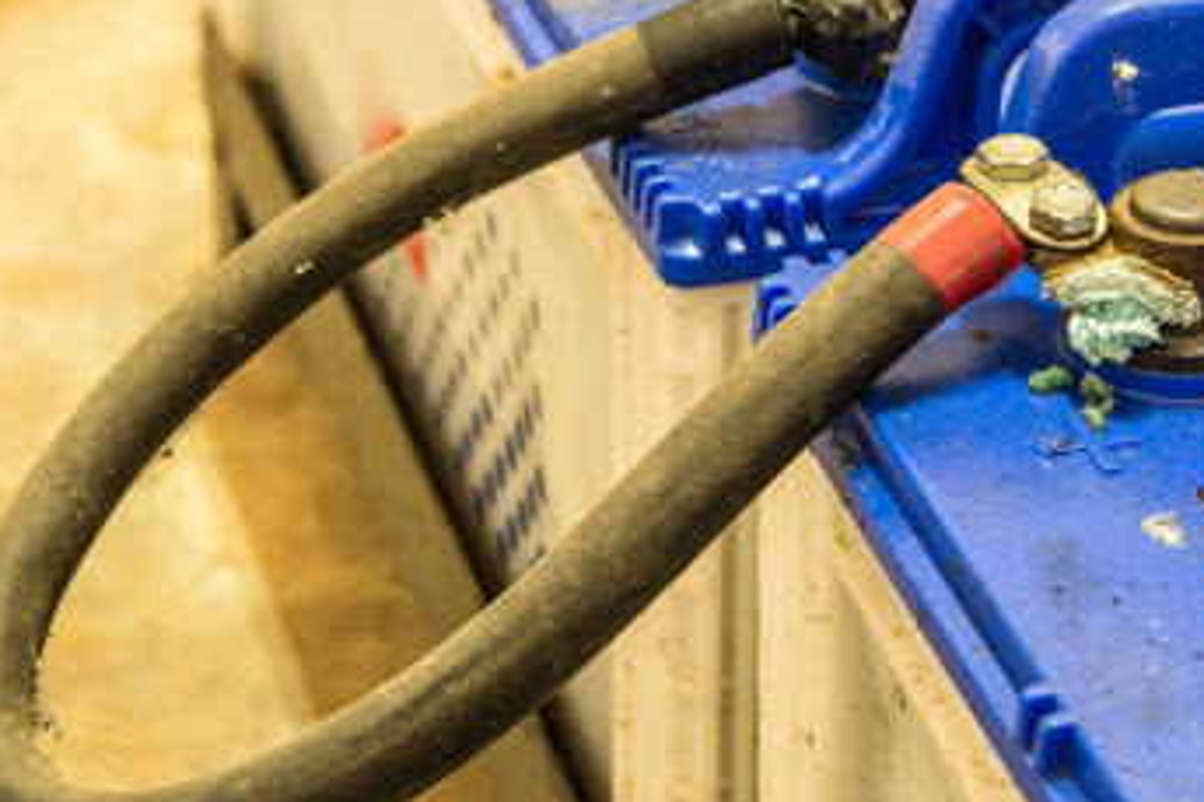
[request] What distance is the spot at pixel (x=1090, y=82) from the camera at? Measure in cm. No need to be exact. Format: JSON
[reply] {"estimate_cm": 68}
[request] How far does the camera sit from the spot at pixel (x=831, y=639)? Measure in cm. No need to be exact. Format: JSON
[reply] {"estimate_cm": 68}
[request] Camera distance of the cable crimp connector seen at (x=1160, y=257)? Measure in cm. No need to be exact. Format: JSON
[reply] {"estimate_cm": 65}
